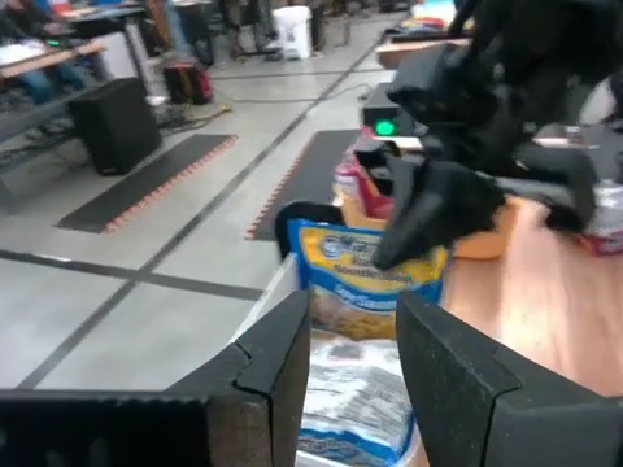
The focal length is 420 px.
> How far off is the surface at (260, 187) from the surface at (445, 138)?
The direct distance between the surface at (445, 138) and the surface at (260, 187) works out to 239 cm.
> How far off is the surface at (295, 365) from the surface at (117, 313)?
The direct distance between the surface at (117, 313) and the surface at (295, 365) works out to 196 cm.
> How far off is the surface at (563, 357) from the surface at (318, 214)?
The direct distance between the surface at (318, 214) and the surface at (563, 357) works out to 30 cm.
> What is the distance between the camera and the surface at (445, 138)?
The distance between the lens and the surface at (445, 138) is 29 cm.
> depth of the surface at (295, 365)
The depth of the surface at (295, 365) is 8 cm.
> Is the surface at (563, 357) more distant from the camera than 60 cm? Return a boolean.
false
